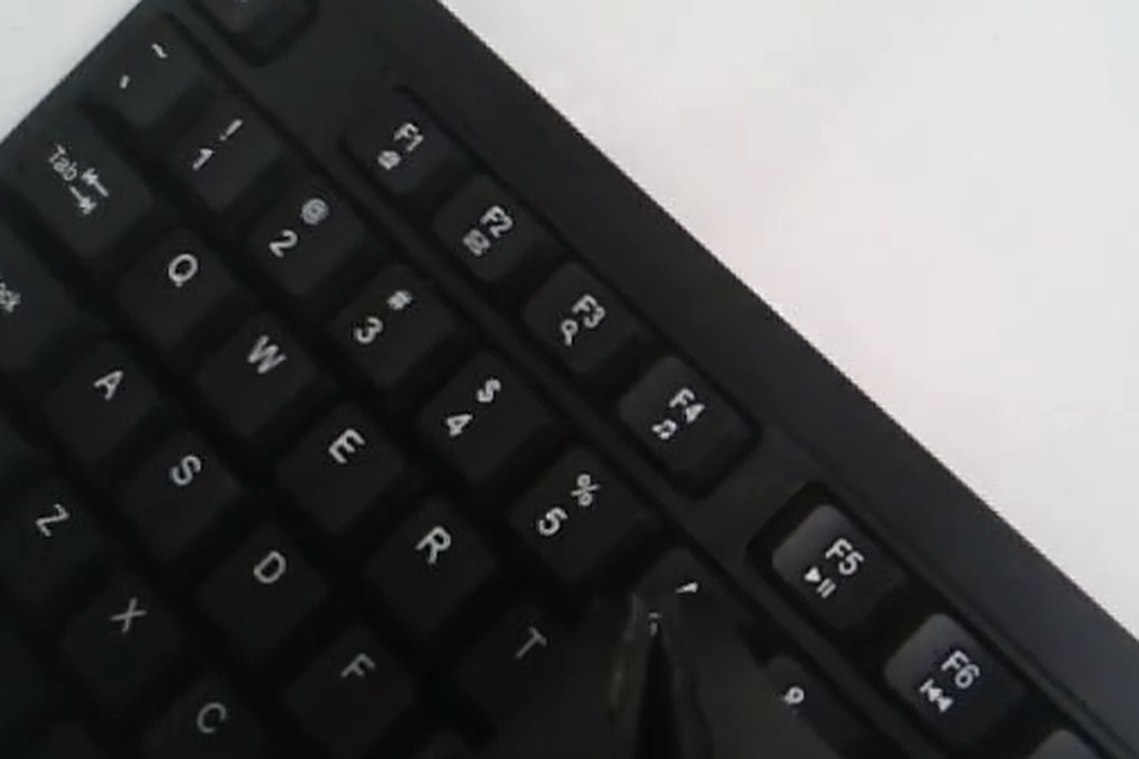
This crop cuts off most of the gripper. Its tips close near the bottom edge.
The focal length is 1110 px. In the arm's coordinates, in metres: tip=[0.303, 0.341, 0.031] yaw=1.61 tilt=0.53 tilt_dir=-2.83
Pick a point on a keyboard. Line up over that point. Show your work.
Keyboard: at (327, 377)
Spot straight below the gripper: (673, 711)
Error right in the image ≈ -0.050 m
Error up in the image ≈ 0.044 m
Image right, in the arm's axes = (cos(yaw), sin(yaw)) = (cos(1.61), sin(1.61)) = (-0.039, 0.999)
Image up, in the arm's axes = (-sin(yaw), cos(yaw)) = (-0.999, -0.039)
Move = error right * image right + error up * image up = -0.050 * (-0.039, 0.999) + 0.044 * (-0.999, -0.039) = (-0.042, -0.052) m
Goal = tip + move = (0.303, 0.341) + (-0.042, -0.052) = (0.261, 0.289) m
Length of the move = sqrt((-0.042)^2 + (-0.052)^2) = 0.067 m
Lined up to begin with (within 0.02 m)? 0.067 >= 0.02, so no
